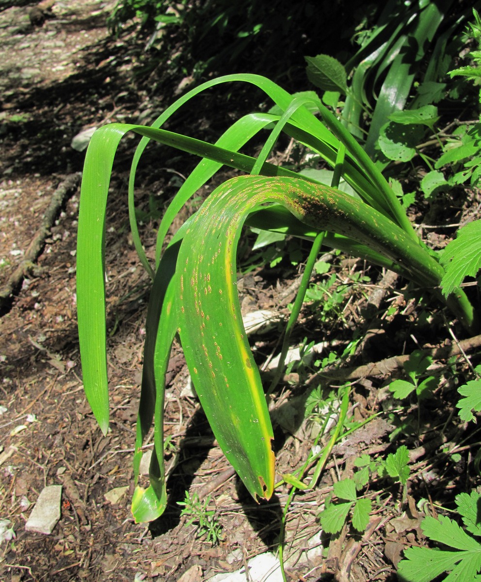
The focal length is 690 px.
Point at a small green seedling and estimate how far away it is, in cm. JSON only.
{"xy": [344, 508], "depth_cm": 59.2}
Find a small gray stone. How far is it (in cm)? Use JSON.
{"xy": [45, 510], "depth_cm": 74.5}
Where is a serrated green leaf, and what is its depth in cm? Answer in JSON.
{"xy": [416, 116], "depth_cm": 73.7}
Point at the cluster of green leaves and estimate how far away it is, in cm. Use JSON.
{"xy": [357, 485], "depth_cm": 61.9}
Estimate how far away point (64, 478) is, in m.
0.778
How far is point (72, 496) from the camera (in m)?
0.757
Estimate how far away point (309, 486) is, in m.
0.652
